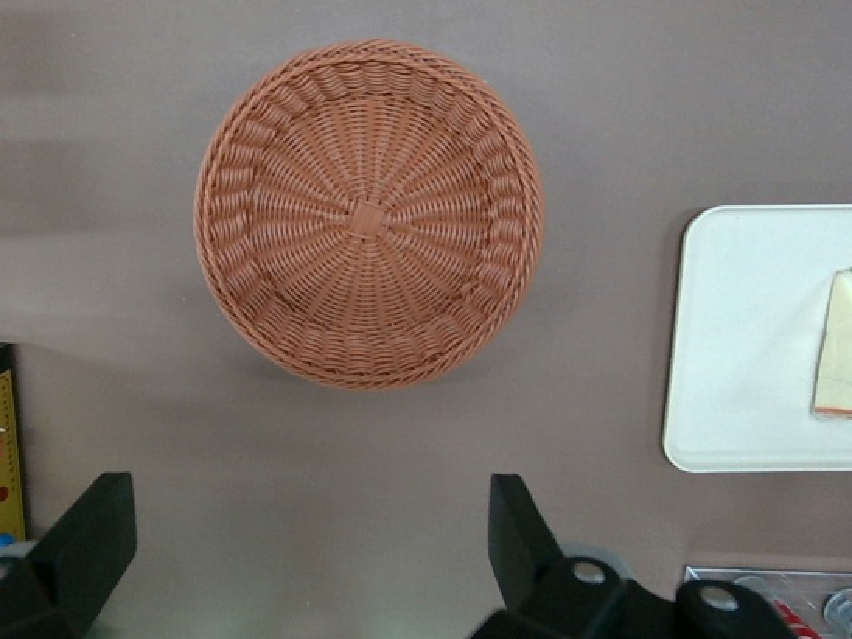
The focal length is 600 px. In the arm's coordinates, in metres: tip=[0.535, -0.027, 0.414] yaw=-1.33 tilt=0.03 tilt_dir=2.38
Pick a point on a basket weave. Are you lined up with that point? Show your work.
Basket weave: at (369, 199)
Spot straight below the gripper: (358, 266)
Offset right in the picture: about 0.010 m
Offset up in the picture: about 0.061 m
Picture right, in the arm's axes = (cos(yaw), sin(yaw)) = (cos(-1.33), sin(-1.33)) = (0.238, -0.971)
Picture up, in the arm's axes = (-sin(yaw), cos(yaw)) = (0.971, 0.238)
Move = offset right * picture right + offset up * picture up = 0.010 * (0.238, -0.971) + 0.061 * (0.971, 0.238) = (0.062, 0.005) m
Goal = tip + move = (0.535, -0.027) + (0.062, 0.005) = (0.597, -0.022) m
Length of the move = sqrt(0.062^2 + 0.005^2) = 0.062 m
Lined up (within 0.02 m)? 0.062 >= 0.02, so no
